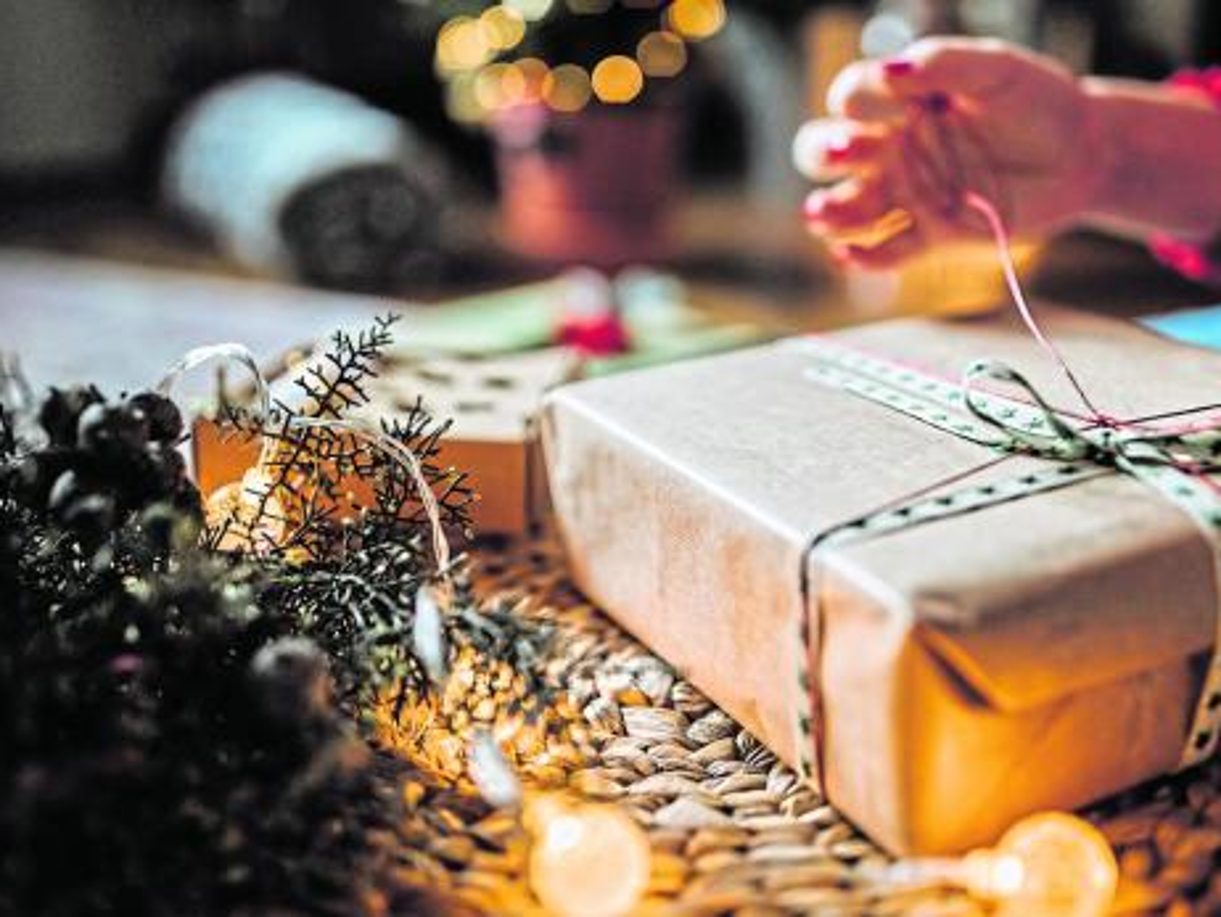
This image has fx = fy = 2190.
how far between the ribbon bow at <1129, 437> and the terracotta flower pot at <588, 183> Answer: 71.0 cm.
Measure the width of the terracotta flower pot from the image. Answer: 9.7 cm.
Please compare the terracotta flower pot and the ribbon bow and say which is nearer to the camera. Answer: The ribbon bow.
